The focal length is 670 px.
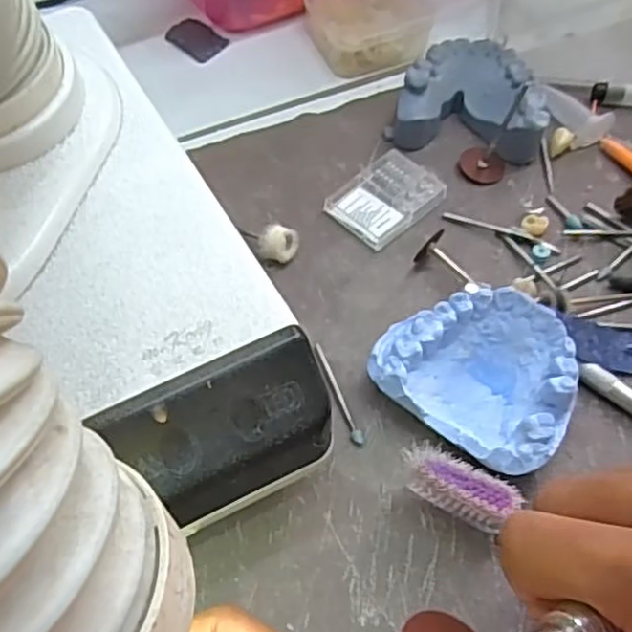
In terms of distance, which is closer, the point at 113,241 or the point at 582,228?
the point at 113,241

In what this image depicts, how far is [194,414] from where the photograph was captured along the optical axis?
0.613 feet

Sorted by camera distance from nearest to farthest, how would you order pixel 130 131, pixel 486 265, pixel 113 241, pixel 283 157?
pixel 113 241 → pixel 130 131 → pixel 486 265 → pixel 283 157

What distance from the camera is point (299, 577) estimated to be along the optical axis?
0.726 feet

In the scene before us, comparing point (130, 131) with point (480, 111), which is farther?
point (480, 111)

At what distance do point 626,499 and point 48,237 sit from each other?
0.592 feet

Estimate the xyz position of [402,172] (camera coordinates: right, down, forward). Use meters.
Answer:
(0.037, -0.063, 0.325)

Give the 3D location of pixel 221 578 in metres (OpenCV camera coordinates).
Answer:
(-0.033, 0.091, 0.220)

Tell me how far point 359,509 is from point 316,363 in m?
0.067

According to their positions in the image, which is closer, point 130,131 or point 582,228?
point 130,131

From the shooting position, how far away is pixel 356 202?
0.315 metres

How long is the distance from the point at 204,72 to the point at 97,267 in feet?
0.644

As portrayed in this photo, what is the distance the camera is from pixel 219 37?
0.390 meters

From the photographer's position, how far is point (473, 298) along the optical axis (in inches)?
10.06

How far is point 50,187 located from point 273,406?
10.4 cm

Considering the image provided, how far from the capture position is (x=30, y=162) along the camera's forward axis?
0.727ft

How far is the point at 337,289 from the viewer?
0.960 feet

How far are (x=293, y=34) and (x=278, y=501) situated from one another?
0.267 m

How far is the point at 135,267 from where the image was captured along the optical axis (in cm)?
21.0

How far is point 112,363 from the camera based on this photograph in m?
0.190

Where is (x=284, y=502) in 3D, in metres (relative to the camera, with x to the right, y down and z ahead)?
(-0.012, 0.068, 0.238)

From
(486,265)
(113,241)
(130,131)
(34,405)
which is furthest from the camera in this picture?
(486,265)

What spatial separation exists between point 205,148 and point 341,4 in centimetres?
11.2
